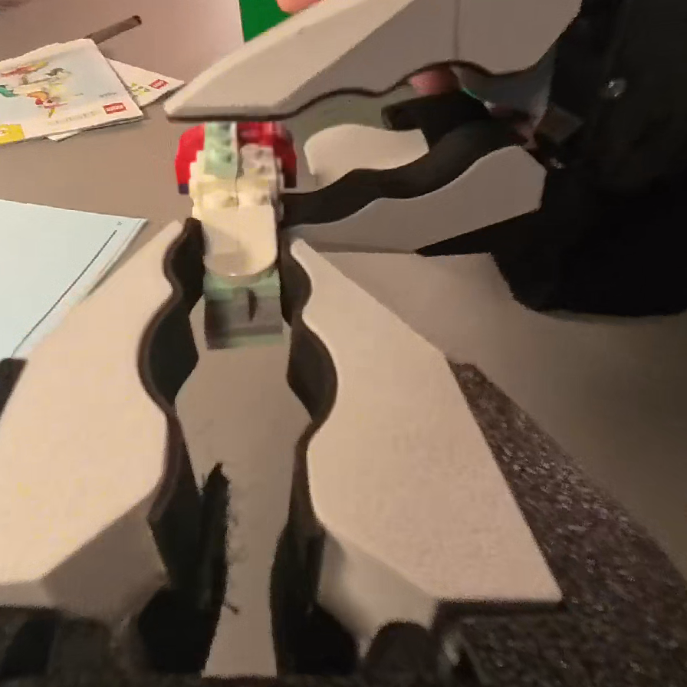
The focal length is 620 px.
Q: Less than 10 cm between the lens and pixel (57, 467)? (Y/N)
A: Y
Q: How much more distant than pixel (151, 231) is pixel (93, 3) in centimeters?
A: 33.0 cm
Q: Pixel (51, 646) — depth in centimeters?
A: 6.1 cm
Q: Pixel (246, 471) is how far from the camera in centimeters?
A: 21.4 cm
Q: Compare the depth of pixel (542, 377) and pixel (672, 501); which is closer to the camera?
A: Pixel (672, 501)
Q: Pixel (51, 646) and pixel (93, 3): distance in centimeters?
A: 77.2 cm
